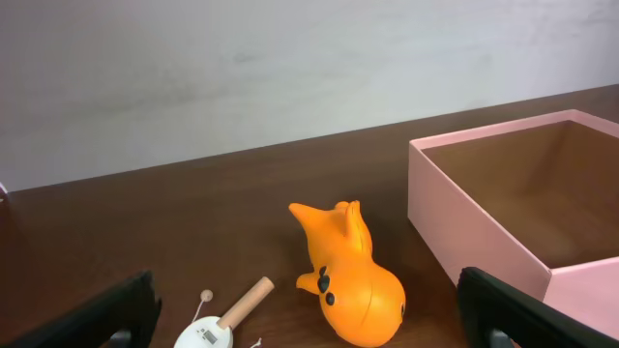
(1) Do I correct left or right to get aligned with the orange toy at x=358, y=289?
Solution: Right.
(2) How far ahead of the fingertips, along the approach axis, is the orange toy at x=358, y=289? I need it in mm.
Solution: About 94 millimetres.
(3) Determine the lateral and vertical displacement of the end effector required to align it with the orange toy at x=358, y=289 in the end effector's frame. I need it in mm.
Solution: 34 millimetres to the right, 99 millimetres down.
